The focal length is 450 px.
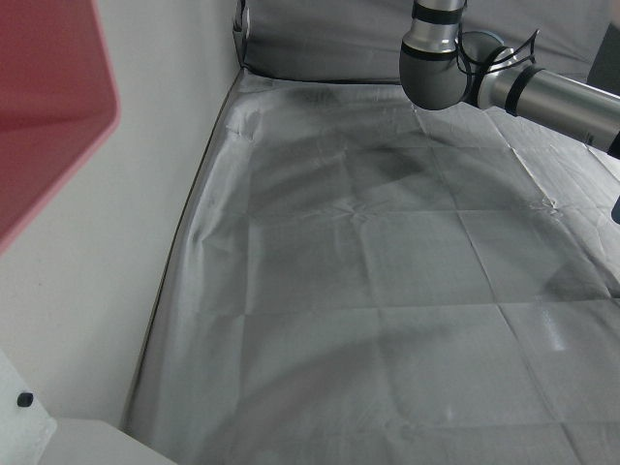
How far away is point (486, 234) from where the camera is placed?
29.19 inches

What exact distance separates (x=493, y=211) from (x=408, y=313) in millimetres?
299

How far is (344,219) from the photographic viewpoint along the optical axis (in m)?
0.750

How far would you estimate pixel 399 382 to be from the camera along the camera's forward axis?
0.532 metres

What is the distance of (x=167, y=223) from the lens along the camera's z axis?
63.7cm

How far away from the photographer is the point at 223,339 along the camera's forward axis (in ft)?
1.849

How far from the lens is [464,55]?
2.533ft

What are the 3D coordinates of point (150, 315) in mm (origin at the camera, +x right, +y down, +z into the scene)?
(-207, 107, 576)

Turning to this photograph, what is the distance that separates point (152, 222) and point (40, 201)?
39.4 centimetres

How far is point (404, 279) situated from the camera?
0.656m

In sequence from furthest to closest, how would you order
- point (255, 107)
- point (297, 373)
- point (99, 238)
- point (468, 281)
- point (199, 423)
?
point (255, 107)
point (468, 281)
point (297, 373)
point (199, 423)
point (99, 238)

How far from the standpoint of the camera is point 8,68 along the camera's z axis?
22.9 centimetres

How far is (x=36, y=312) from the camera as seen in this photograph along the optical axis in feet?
1.115

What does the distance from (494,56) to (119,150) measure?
65.5cm

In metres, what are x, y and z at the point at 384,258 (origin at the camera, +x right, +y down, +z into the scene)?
(0.111, 0.040, 0.687)

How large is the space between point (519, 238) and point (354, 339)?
358 millimetres

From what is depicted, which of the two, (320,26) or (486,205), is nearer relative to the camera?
(486,205)

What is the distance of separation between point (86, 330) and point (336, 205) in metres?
0.460

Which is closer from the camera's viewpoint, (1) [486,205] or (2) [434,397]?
(2) [434,397]

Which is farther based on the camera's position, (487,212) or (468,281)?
(487,212)

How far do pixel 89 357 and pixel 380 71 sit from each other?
1.039 metres

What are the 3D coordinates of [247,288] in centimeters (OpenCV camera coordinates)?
(-9.0, 7.9, 62.6)

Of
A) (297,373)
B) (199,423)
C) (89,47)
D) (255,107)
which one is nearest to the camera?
(89,47)
